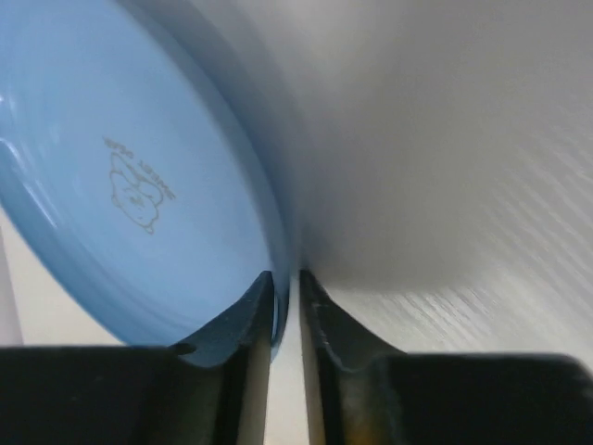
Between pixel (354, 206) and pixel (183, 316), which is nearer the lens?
Pixel (354, 206)
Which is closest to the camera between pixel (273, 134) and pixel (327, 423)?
Pixel (327, 423)
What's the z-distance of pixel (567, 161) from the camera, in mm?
81 mm
